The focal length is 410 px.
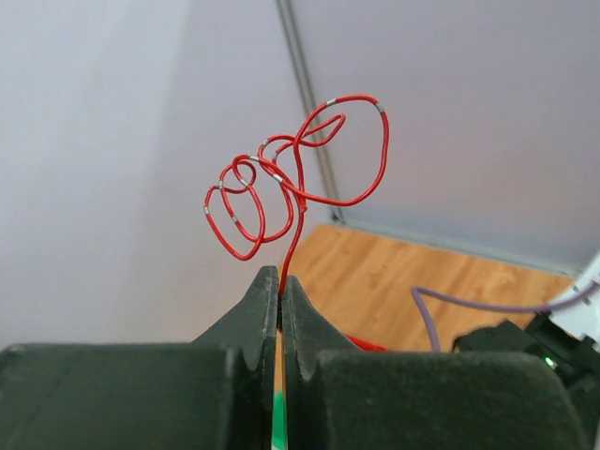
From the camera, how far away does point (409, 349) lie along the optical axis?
31.96 inches

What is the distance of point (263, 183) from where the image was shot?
40.50 inches

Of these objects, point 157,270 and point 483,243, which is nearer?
point 157,270

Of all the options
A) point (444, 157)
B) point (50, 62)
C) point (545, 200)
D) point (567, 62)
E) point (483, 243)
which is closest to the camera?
point (50, 62)

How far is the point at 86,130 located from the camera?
66.6 cm

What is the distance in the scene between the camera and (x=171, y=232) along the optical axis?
32.92 inches

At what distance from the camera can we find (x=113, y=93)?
2.267 feet

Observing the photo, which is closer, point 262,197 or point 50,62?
point 50,62

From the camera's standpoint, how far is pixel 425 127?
3.099 feet

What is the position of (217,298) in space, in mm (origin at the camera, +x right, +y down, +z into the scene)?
(-202, 178, 970)

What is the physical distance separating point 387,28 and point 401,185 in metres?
0.386

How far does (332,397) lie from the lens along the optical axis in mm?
34

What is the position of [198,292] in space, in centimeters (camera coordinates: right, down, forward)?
(-23.5, 15.6, 92.0)

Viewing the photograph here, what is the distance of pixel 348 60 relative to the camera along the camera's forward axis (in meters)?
0.960

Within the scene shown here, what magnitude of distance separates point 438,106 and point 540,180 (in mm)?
262

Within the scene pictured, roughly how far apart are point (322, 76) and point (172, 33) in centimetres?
40.2

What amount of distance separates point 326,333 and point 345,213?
1.183m
